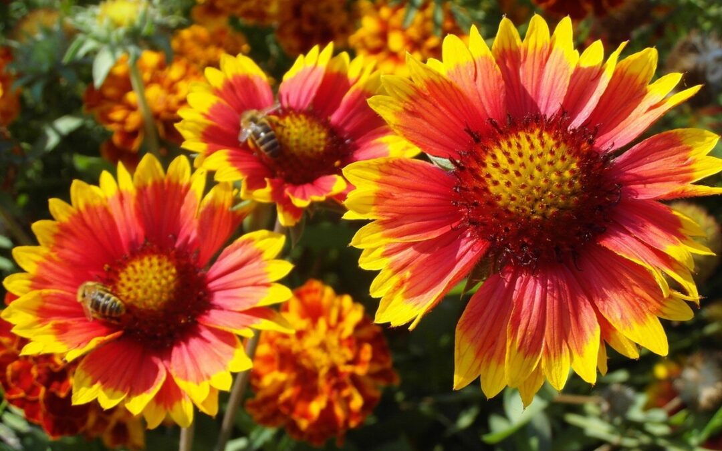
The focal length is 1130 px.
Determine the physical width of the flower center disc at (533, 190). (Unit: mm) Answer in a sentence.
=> A gripper closing on the flower center disc at (533, 190) needs an opening of about 35 mm.
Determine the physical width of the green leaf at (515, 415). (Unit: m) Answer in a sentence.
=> To grasp the green leaf at (515, 415), the gripper must open about 0.011 m.
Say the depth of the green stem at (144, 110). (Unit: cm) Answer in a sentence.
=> Measured from the camera, the green stem at (144, 110) is 34.3 cm away.
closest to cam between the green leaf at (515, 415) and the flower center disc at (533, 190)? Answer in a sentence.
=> Comparing how far the green leaf at (515, 415) and the flower center disc at (533, 190) are from the camera, the nearer is the flower center disc.
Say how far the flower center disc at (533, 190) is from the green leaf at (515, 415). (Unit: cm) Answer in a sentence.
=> Taking depth into account, the flower center disc at (533, 190) and the green leaf at (515, 415) are 9.6 cm apart.
